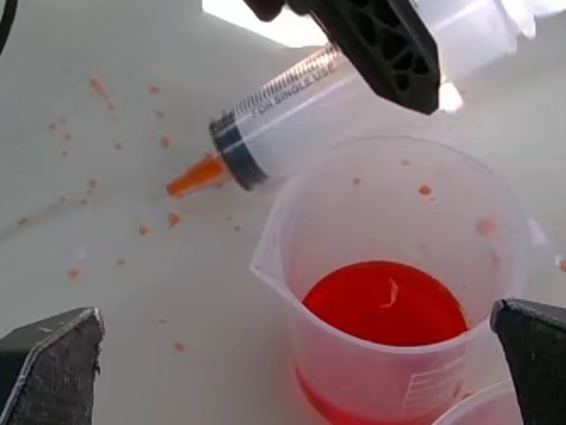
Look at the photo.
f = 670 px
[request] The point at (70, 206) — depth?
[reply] about 13 in
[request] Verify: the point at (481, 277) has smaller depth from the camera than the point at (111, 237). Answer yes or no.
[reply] yes
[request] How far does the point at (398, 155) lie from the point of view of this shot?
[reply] about 9 in
